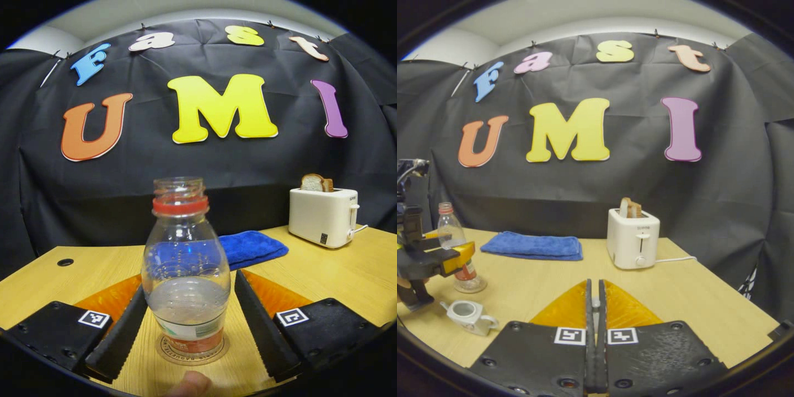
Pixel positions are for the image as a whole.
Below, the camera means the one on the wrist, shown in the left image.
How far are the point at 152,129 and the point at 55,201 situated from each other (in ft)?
1.50

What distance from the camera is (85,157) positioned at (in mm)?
480

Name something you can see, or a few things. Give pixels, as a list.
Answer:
- wooden table (362, 276)
- water bottle (185, 270)
- round coaster (192, 359)

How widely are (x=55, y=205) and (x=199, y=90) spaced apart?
2.203 feet

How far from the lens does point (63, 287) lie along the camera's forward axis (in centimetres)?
24.0

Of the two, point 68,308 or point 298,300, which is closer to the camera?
point 68,308

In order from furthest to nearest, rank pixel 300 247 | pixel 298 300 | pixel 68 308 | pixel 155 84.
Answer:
pixel 155 84, pixel 300 247, pixel 298 300, pixel 68 308

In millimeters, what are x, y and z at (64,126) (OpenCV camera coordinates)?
(-507, -319, 471)

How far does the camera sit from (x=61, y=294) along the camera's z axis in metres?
0.21

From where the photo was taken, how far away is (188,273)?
0.09 meters

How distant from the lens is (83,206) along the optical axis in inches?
19.37

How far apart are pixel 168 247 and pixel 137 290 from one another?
0.05 meters

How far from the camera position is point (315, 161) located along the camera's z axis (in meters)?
0.50

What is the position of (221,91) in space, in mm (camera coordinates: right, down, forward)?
(76, -396, 476)

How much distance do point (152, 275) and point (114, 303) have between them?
37 mm

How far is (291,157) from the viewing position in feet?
1.62

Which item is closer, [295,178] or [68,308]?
[68,308]

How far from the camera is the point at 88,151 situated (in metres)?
0.48
